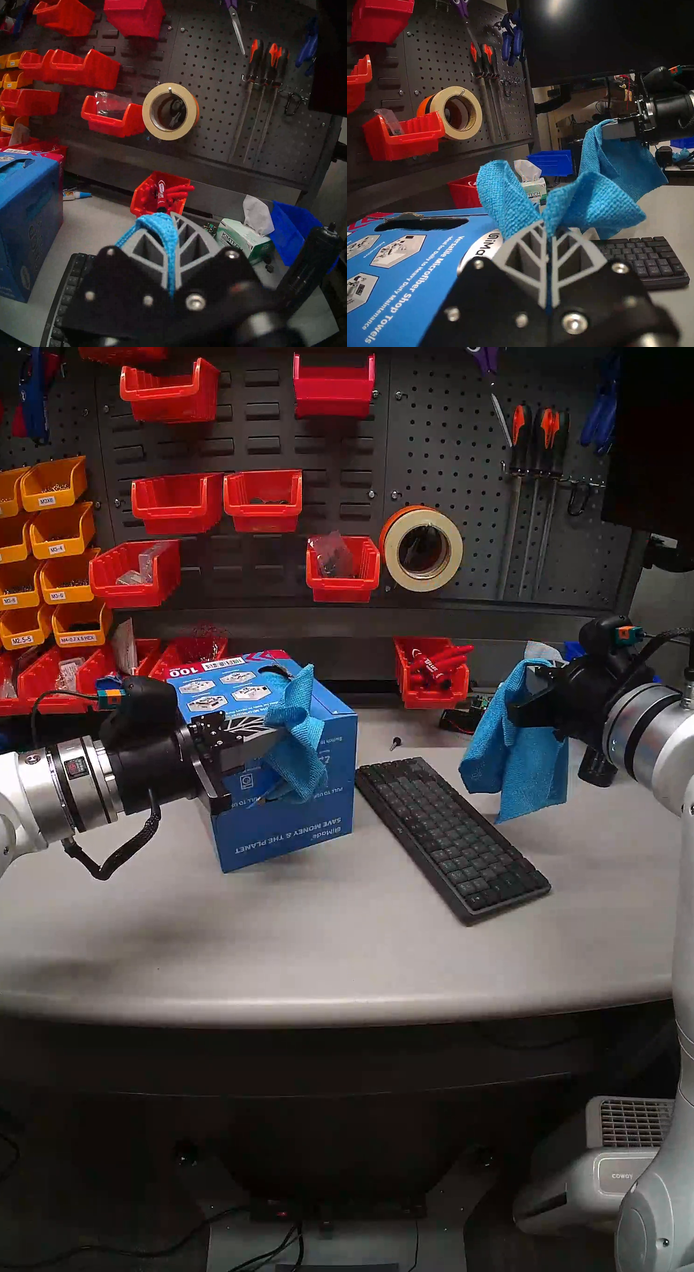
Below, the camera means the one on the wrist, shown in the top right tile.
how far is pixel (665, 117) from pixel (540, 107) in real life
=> about 61.2 cm
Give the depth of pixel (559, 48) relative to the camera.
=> about 54.9 cm
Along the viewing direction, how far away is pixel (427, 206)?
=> about 48.3 cm
